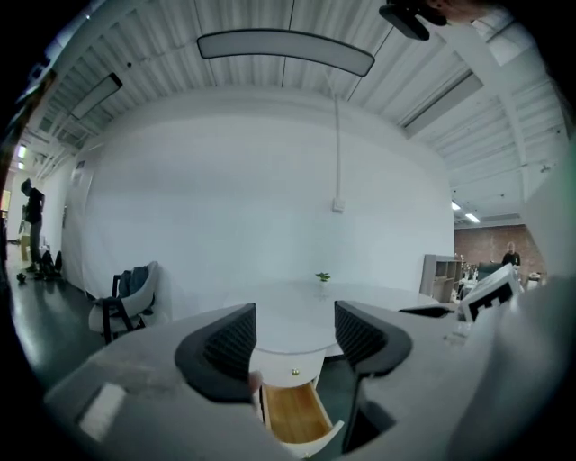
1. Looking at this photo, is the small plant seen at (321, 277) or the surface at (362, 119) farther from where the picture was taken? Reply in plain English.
Comparing how far the small plant seen at (321, 277) and the surface at (362, 119) are from the camera, the farther is the surface at (362, 119).
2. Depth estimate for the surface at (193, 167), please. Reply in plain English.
Looking through the camera, the surface at (193, 167) is about 0.816 m away.
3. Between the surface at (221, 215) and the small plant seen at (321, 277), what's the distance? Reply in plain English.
Between the surface at (221, 215) and the small plant seen at (321, 277), the distance is 0.766 m.
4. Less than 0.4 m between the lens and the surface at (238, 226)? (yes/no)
no
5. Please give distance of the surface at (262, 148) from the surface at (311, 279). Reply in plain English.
The direct distance between the surface at (262, 148) and the surface at (311, 279) works out to 1.004 m.
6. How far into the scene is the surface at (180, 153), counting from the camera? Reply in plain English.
The image puts the surface at (180, 153) at a depth of 0.803 m.
